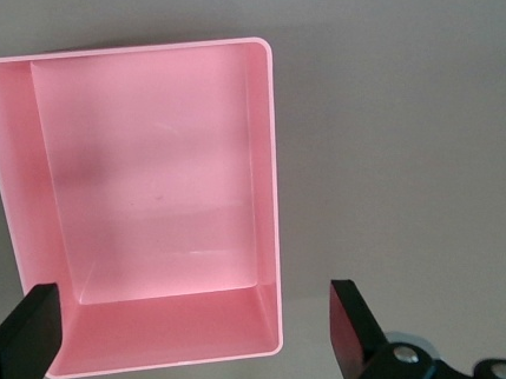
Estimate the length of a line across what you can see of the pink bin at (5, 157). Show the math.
Real size ~ 24.5 cm
Edge pixels: (7, 220), (276, 195)
Apparent size = sqrt((276 - 7)**2 + (220 - 195)**2) = 270 px
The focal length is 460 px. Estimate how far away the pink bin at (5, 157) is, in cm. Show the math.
Depth = focal length * real size / apparent size = 460 * 24.5 / 270 = 41.7 cm
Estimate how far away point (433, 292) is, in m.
0.578
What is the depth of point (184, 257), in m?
0.537
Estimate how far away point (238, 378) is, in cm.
59.3
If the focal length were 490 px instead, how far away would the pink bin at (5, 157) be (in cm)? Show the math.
Depth = focal length * real size / apparent size = 490 * 24.5 / 270 = 44.5 cm
